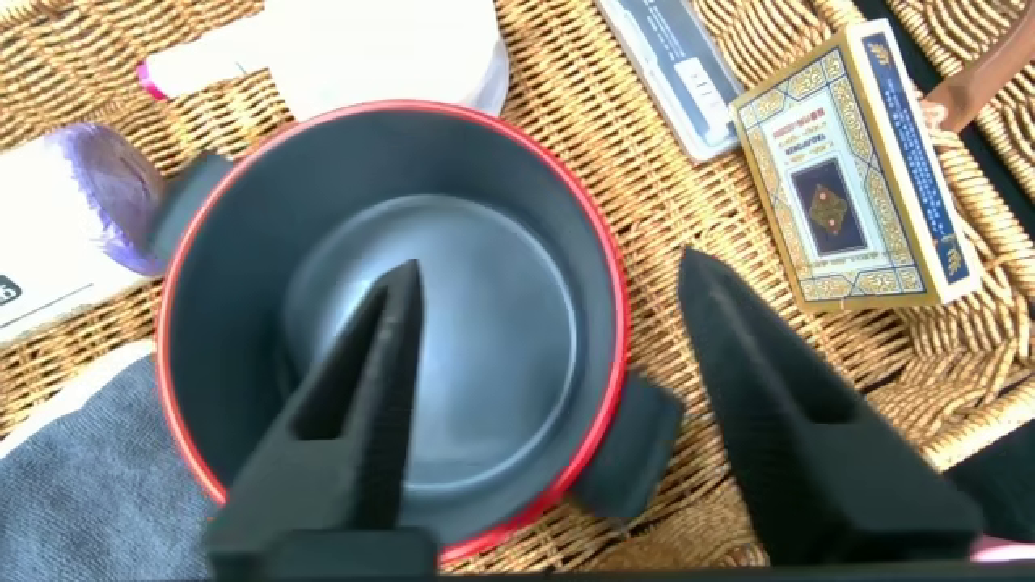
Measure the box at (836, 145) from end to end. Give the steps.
Physical span ≈ 9.4 cm
Edges: (803, 58), (897, 306)
Apparent span = √((897 - 803)² + (306 - 58)²) = 265 px
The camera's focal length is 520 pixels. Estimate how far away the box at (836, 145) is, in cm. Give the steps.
Distance from the camera = focal length × physical span / apparent span = 520 × 9.4 / 265 = 18.4 cm
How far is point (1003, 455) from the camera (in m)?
0.214
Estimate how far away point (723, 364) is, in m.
0.103
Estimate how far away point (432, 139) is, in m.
0.188
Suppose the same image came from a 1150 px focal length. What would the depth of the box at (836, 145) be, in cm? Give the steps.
Distance from the camera = focal length × physical span / apparent span = 1150 × 9.4 / 265 = 40.8 cm
